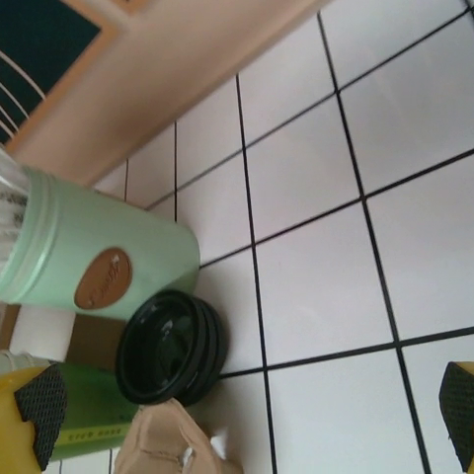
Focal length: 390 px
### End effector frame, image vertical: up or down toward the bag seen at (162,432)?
Down.

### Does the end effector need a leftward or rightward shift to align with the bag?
Left.

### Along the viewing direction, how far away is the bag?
About 11.6 inches.

